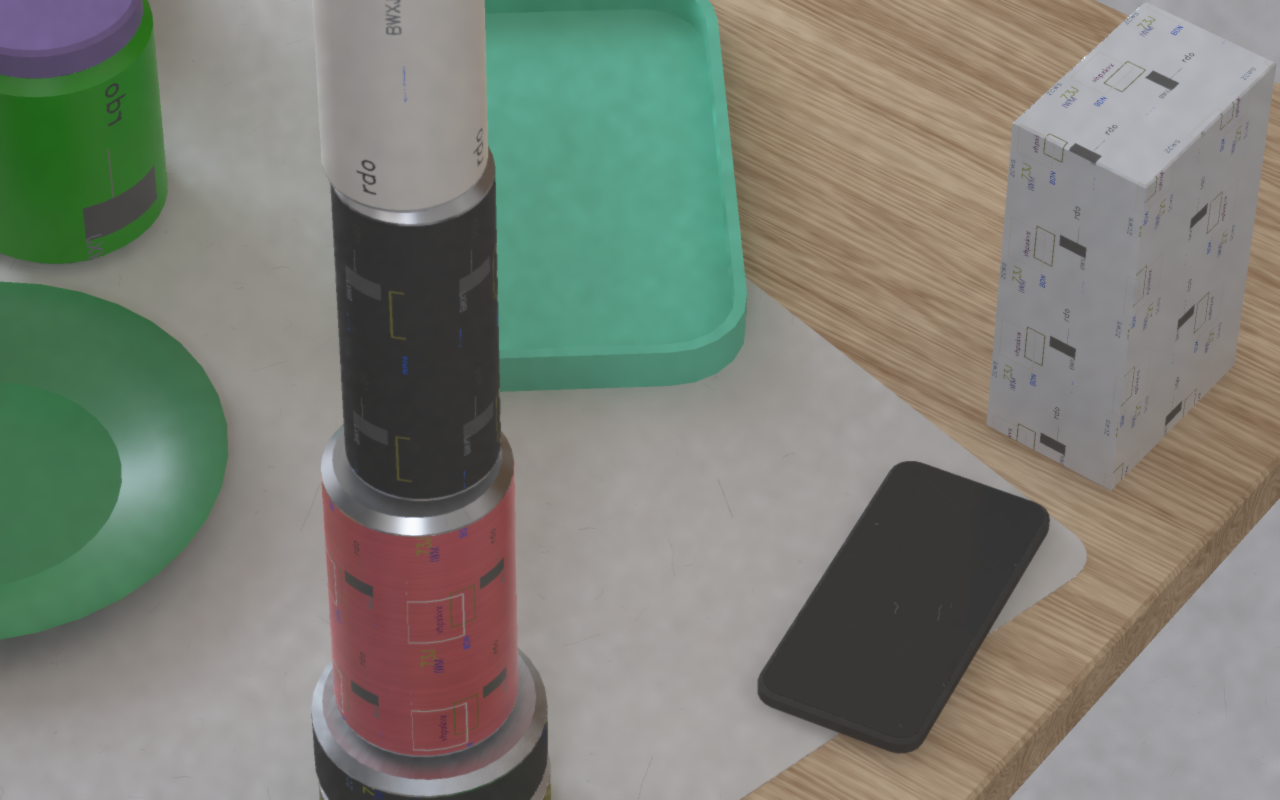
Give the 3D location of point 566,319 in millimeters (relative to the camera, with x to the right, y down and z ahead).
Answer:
(-30, -33, 1847)

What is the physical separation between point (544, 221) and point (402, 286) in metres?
0.459

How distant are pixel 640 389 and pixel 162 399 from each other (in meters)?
0.194

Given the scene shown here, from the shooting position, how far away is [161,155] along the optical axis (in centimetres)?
187.4

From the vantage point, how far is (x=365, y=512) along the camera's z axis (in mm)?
1507

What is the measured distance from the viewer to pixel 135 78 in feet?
5.980

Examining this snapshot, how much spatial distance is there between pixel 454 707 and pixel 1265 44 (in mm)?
1711

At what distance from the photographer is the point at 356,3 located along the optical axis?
1350 millimetres

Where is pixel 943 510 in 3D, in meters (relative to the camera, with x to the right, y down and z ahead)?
(0.120, 0.044, 1.763)

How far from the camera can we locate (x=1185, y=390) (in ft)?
5.910

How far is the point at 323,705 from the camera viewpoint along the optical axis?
1605 mm

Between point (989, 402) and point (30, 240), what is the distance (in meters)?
0.404

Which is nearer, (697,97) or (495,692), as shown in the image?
(495,692)

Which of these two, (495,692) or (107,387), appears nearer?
(495,692)

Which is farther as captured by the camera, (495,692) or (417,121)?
(495,692)

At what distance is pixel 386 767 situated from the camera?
1.585 m

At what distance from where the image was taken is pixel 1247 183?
1754 mm
